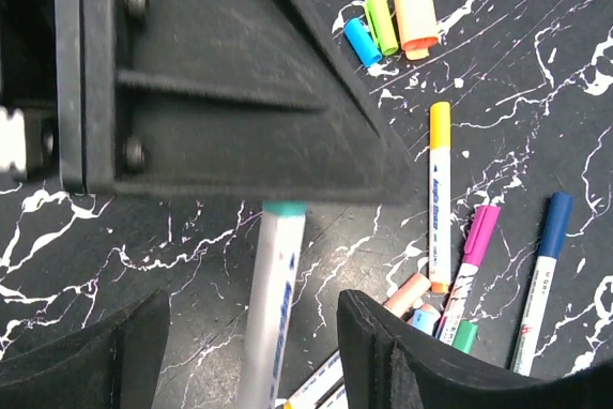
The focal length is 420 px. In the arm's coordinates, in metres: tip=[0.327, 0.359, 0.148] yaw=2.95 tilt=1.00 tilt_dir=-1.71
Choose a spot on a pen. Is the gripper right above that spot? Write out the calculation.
Pen: at (561, 201)
Spot straight below the gripper: (252, 296)
Offset right in the image ≈ 0.181 m
Offset up in the image ≈ 0.059 m
Image right, in the arm's axes = (cos(yaw), sin(yaw)) = (cos(2.95), sin(2.95)) = (-0.982, 0.190)
Image up, in the arm's axes = (-sin(yaw), cos(yaw)) = (-0.190, -0.982)
Move = offset right * image right + offset up * image up = 0.181 * (-0.982, 0.190) + 0.059 * (-0.190, -0.982) = (-0.189, -0.024) m
Goal = tip + move = (0.327, 0.359) + (-0.189, -0.024) = (0.138, 0.335) m
Length of the move = sqrt((-0.189)^2 + (-0.024)^2) = 0.191 m
Lined up (within 0.02 m)? 0.191 >= 0.02, so no
